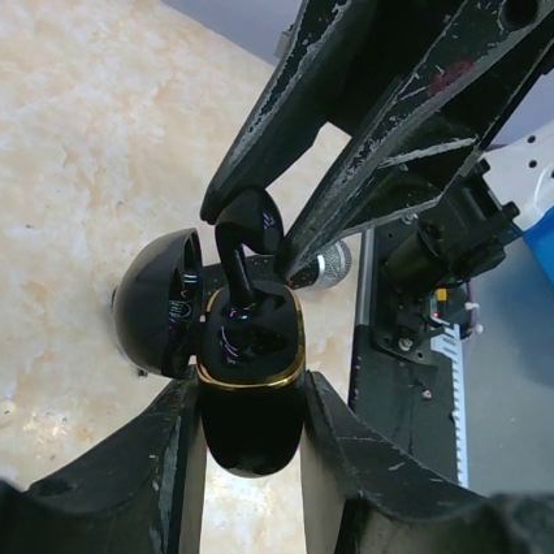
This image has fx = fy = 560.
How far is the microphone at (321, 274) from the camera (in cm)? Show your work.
Actual size ≈ 5.3 cm
Edges: (306, 287), (349, 251)
Size in pixels = √((349 − 306)² + (287 − 251)²) = 56 px
Distance from the camera = focal length × actual size ÷ size in pixels = 560 × 5.3 ÷ 56 = 53.0 cm
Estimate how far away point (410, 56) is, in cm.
16.8
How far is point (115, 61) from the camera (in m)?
0.57
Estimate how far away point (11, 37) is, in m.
0.53
